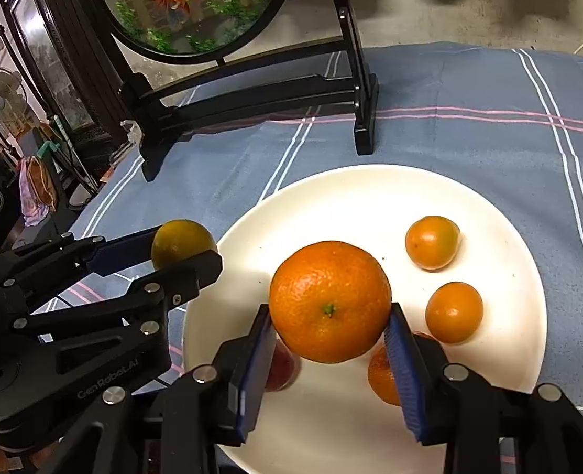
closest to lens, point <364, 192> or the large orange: The large orange
